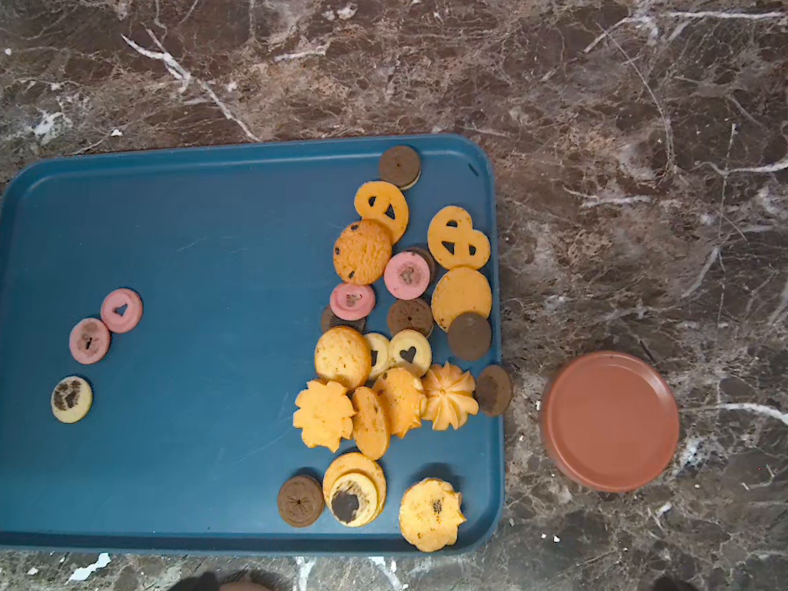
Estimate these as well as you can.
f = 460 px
Query: How far should the jaws open to grab the terracotta lid @ (x=609, y=421) (inches)? Roughly is fine.
Result: 3 in, roughly.
Query: How far does the blue tray @ (x=209, y=484) lie from the point of view of this shot (inches)? Roughly is fine.
Result: Depth: 12 in.
